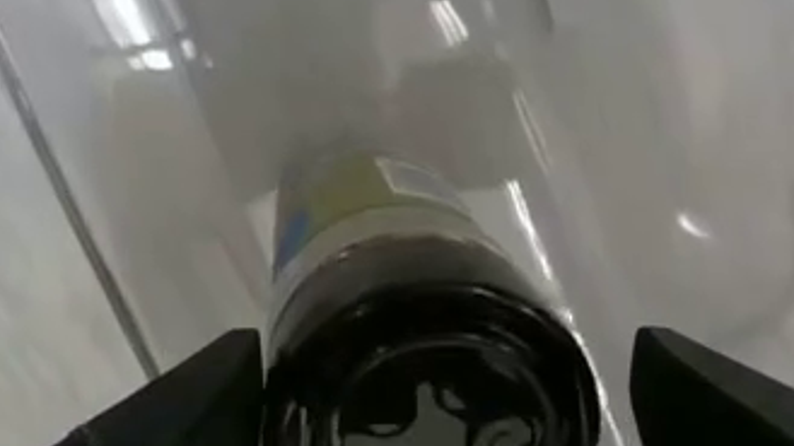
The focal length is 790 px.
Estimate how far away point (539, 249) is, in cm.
21.4
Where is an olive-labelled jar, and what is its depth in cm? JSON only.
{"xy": [430, 423], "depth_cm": 10.0}
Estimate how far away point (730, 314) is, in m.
0.226
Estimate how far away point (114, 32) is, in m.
0.187
